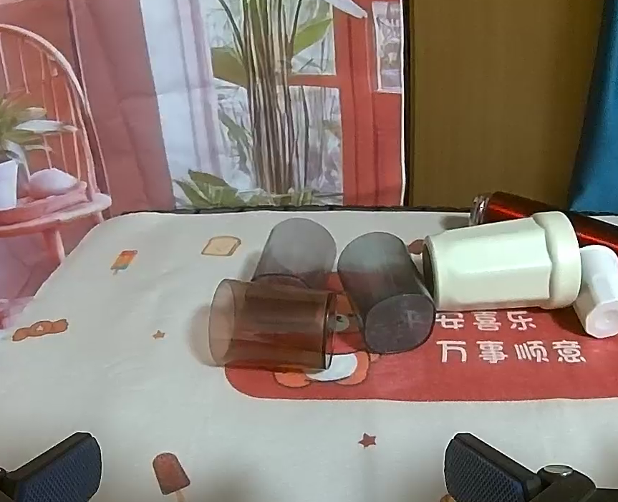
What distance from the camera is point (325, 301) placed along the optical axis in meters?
0.41

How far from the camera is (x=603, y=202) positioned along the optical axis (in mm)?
661

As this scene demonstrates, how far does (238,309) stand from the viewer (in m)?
0.41

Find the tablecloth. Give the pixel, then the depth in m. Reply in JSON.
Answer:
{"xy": [139, 388], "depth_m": 0.414}

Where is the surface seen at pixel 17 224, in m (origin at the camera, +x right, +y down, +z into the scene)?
(-0.505, -0.057, 0.839)

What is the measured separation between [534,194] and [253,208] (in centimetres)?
44.2

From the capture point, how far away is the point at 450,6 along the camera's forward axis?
27.58 inches

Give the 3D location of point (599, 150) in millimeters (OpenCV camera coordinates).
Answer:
(375, -138, 614)

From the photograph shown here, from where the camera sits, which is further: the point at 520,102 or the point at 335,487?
the point at 520,102

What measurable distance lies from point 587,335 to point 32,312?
1.841 ft

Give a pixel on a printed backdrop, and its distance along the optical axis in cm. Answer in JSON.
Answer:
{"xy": [32, 44], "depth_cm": 70.3}

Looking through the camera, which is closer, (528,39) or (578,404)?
(578,404)

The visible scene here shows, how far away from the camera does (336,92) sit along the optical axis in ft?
2.66

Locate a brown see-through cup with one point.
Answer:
[272,327]

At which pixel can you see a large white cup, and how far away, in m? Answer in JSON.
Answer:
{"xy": [501, 270], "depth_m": 0.445}

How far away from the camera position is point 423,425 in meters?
0.37

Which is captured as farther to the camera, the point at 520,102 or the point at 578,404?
the point at 520,102

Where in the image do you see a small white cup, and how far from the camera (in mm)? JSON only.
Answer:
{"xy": [601, 302], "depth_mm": 418}

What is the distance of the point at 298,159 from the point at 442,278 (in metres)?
0.46

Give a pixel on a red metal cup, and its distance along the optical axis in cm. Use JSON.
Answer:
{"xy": [598, 238], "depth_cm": 48.4}

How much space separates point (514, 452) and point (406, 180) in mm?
615

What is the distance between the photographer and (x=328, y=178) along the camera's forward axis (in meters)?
0.88

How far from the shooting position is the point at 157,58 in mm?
753
